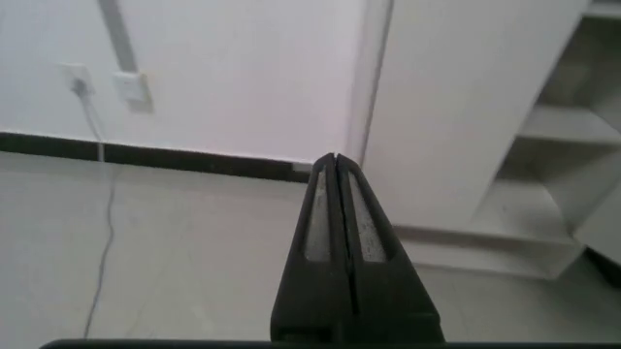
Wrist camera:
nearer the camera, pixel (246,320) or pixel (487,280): pixel (246,320)
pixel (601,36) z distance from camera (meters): 0.564
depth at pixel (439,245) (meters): 0.688
